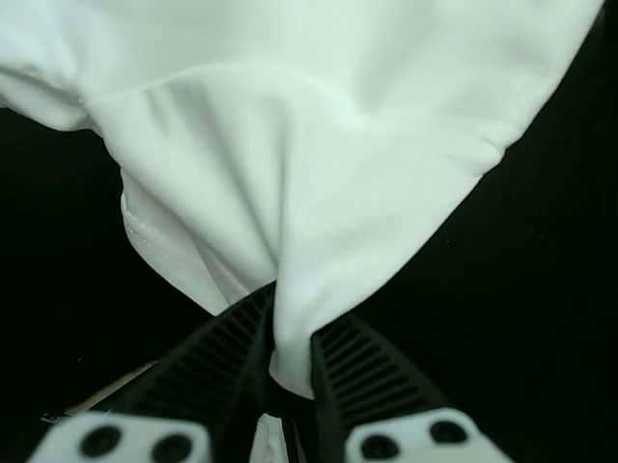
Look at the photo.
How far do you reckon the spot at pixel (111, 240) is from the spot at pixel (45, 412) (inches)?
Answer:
3.9 inches
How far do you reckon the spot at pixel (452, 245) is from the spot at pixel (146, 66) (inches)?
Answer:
5.5 inches
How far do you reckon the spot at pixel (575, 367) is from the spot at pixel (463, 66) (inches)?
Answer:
6.3 inches
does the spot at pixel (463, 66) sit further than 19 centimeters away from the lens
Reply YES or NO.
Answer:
NO
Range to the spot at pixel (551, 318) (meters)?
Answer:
0.204 meters
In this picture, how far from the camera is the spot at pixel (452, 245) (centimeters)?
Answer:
19.2 centimeters
